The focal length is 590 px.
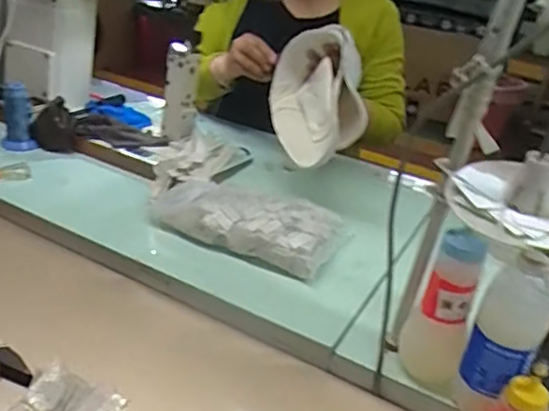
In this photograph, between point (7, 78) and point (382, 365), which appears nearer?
point (382, 365)

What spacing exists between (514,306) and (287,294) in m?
0.297

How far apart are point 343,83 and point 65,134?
49.0 centimetres

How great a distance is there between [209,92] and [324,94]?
32.3cm

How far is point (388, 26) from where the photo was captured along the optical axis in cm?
112.4

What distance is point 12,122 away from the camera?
1.080 m

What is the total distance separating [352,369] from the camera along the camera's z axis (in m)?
0.679

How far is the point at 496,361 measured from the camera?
58.1 cm

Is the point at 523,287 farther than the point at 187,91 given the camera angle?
No

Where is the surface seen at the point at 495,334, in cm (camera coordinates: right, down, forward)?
(21.1, 12.4, 57.4)

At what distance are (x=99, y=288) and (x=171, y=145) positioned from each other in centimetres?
32.6

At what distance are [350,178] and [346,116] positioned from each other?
263 mm

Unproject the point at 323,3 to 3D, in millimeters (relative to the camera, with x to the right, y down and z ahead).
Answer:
(92, -382, 1120)

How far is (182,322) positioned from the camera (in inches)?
28.73

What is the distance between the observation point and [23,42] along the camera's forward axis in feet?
3.517

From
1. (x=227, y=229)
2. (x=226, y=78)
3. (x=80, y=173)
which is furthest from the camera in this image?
(x=226, y=78)

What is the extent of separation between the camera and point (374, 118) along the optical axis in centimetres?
120.2

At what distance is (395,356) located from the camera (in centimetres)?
68.4

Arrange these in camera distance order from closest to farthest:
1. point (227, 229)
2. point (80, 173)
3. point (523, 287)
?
1. point (523, 287)
2. point (227, 229)
3. point (80, 173)

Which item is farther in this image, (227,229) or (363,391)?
(227,229)

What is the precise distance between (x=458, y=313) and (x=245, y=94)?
74.7 cm

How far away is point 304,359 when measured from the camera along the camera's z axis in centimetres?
69.2

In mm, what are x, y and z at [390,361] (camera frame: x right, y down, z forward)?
(132, 179, 680)
